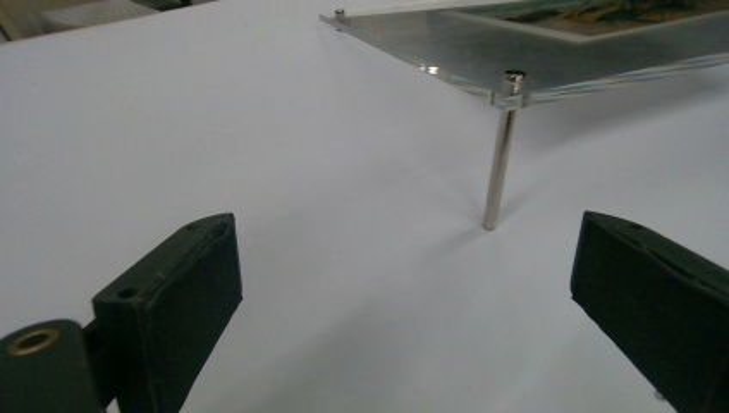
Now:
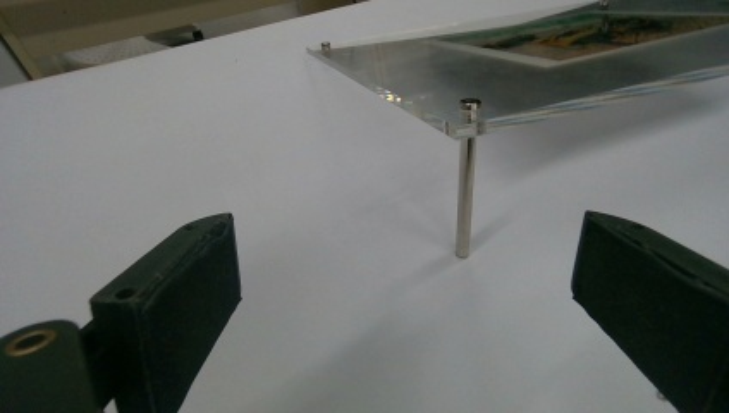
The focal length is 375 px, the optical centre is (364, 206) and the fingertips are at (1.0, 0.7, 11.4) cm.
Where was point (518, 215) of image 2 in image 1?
[542, 191]
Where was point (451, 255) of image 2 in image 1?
[478, 227]
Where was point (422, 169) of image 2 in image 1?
[447, 142]
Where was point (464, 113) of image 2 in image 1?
[508, 85]
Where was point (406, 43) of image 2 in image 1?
[425, 14]
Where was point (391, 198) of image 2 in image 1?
[417, 170]
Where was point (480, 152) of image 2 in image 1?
[519, 125]
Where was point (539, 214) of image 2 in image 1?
[562, 190]
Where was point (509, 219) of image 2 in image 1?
[534, 194]
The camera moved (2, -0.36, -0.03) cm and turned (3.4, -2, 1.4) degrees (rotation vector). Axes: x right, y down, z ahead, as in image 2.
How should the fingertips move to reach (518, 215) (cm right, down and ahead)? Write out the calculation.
Same point in image 1: (542, 191)
Lens distortion: small
With the camera's turn undone = (542, 191) rotated by (-3.4, 2, -1.4) degrees = (558, 209)
Disparity in x = 558 - 518 = 40 px
Pixels from centre = 558 - 364 = 194 px
Depth = (focal length * move right - pixels from centre * move ahead) / disparity = (375 * 2 - 194 * (-0.03)) / 40 = (750 - (-5.82)) / 40 = 755.82 / 40 = 18.9 cm
Right of the camera = (x - centre x) * depth / focal length = (518 - 364) * 18.9 / 375 = 7.8 cm
Down from the camera = (y - centre y) * depth / focal length = (215 - 206) * 18.9 / 375 = 0.5 cm
From the fingertips = (right, down, depth) - fingertips = (7.8, 0.5, 18.9) - (1.0, 0.7, 11.4) = (6.8, -0.2, 7.5) cm
Would closing now pinch that exact spot? no
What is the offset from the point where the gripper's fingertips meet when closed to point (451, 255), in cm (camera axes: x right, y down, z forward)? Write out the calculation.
Same point in image 1: (478, 227)
Lens distortion: small
With the camera's turn undone = (478, 227) rotated by (-3.4, 2, -1.4) degrees = (494, 247)
Disparity in x = 494 - 451 = 43 px
Pixels from centre = 494 - 364 = 130 px
Depth = (focal length * move right - pixels from centre * move ahead) / disparity = (375 * 2 - 130 * (-0.03)) / 43 = (750 - (-3.9)) / 43 = 753.9 / 43 = 17.5 cm
Right of the camera = (x - centre x) * depth / focal length = (451 - 364) * 17.5 / 375 = 4.1 cm
Down from the camera = (y - centre y) * depth / focal length = (255 - 206) * 17.5 / 375 = 2.3 cm
From the fingertips = (right, down, depth) - fingertips = (4.1, 2.3, 17.5) - (1.0, 0.7, 11.4) = (3.1, 1.6, 6.1) cm
Would closing now pinch that exact spot? no
